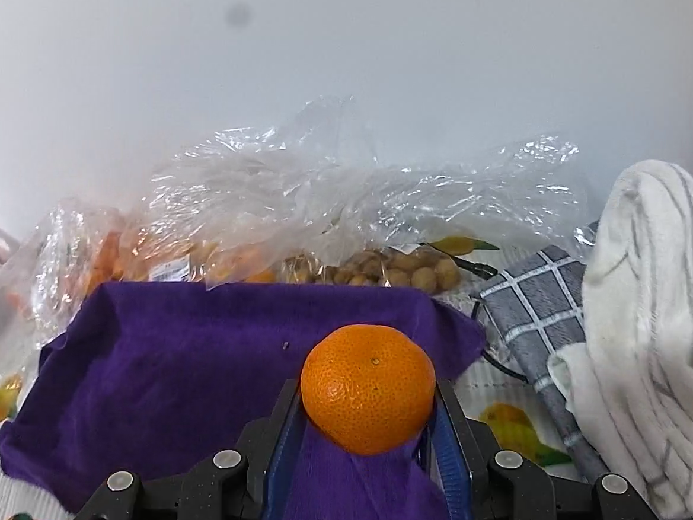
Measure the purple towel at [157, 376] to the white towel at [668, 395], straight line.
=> about 369 mm
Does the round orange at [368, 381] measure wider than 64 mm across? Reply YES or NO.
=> NO
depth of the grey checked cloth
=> about 255 mm
